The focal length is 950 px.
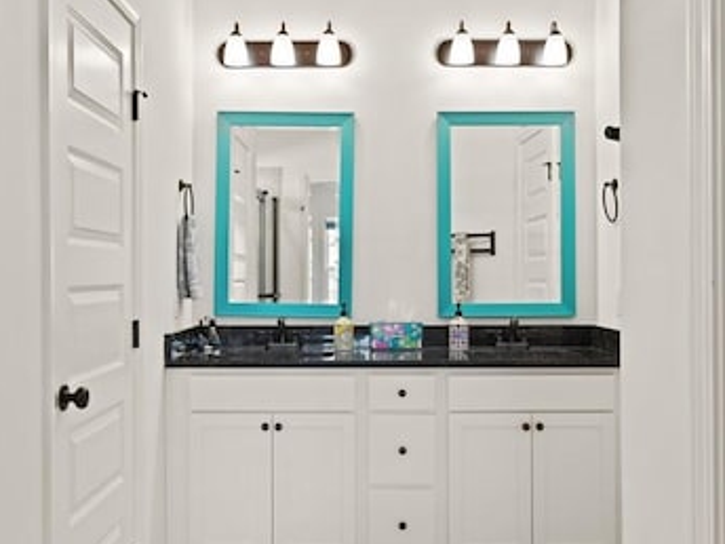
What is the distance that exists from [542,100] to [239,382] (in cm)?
181

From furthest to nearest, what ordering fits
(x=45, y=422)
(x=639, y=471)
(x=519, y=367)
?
(x=519, y=367)
(x=45, y=422)
(x=639, y=471)

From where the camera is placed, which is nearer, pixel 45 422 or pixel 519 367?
pixel 45 422

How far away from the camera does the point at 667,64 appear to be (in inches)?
54.2

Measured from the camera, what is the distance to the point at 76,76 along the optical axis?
98.0 inches

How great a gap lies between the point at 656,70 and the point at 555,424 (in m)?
2.39

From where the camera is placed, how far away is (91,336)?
2596 millimetres

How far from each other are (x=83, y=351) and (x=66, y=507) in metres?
0.40

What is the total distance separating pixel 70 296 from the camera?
239cm

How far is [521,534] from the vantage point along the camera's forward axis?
363 centimetres

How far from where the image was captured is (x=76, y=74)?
249cm

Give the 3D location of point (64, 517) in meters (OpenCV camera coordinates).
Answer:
(-0.72, 0.59, 2.33)

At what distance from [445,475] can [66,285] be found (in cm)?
183

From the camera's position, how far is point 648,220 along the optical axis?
1.51m

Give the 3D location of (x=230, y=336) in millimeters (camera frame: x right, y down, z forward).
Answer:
(-578, 285, 4234)

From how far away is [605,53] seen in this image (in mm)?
3935

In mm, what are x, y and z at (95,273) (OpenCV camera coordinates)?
(-728, 4, 2649)

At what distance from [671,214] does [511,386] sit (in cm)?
236

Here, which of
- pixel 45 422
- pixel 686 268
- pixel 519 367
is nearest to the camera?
pixel 686 268

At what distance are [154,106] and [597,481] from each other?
2.17 m

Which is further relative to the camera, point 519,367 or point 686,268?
point 519,367

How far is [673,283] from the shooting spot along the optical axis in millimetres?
1333
